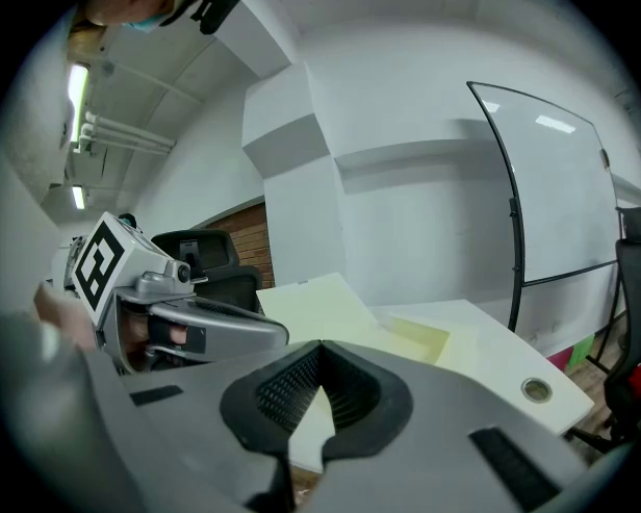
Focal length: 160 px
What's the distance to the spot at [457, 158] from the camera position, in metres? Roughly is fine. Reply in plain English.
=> Depth: 0.59 m.
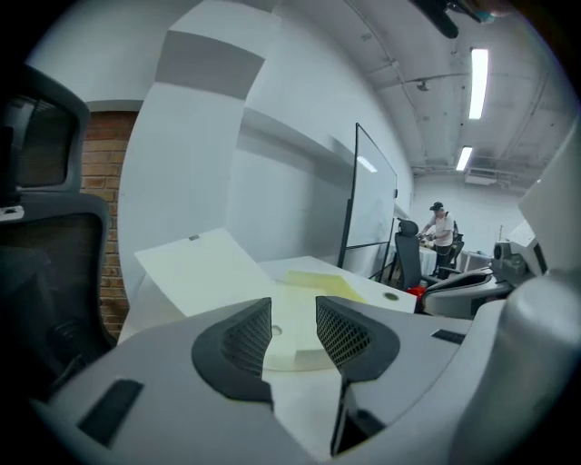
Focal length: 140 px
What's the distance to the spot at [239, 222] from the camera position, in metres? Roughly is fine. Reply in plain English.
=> Depth: 0.71 m.
